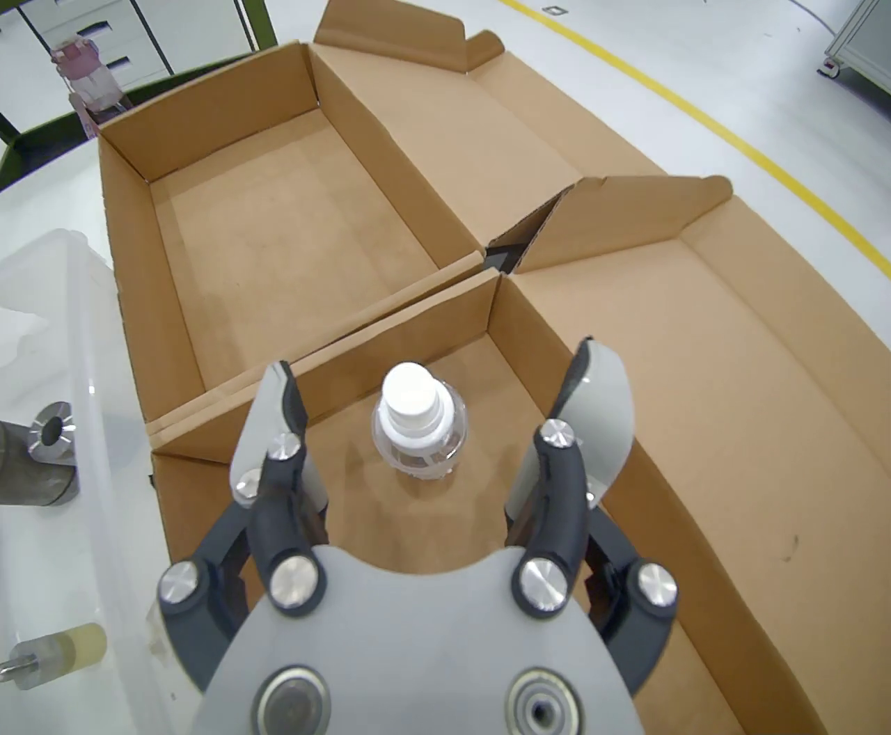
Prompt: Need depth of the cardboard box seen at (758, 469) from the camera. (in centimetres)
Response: 16.4 centimeters

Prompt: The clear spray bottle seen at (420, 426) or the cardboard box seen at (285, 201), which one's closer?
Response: the clear spray bottle

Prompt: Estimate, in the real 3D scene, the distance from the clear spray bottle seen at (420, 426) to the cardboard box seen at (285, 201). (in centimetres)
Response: 30.3 centimeters

